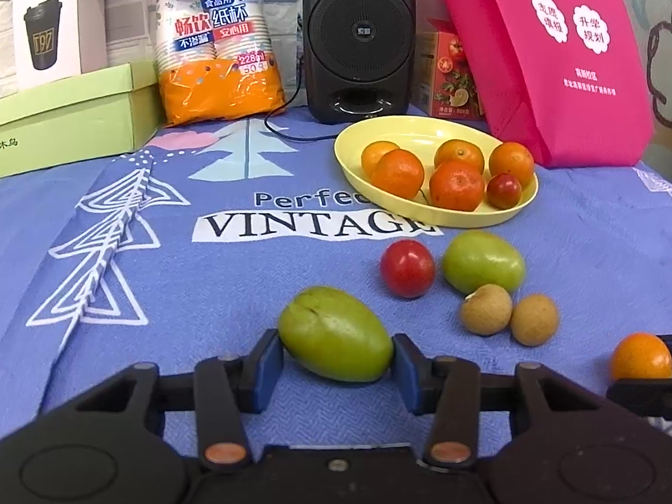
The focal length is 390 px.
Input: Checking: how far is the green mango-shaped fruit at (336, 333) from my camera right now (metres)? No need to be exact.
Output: That's 0.13 metres.
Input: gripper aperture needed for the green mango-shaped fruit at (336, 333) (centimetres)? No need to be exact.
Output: Best guess: 4 centimetres.
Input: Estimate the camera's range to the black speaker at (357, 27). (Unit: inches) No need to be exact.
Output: Around 14 inches.
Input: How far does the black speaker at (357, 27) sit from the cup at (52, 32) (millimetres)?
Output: I get 348 millimetres.
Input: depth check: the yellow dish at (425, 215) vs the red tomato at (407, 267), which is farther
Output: That would be the yellow dish.
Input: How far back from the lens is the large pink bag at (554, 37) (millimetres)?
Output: It's 349 millimetres away.
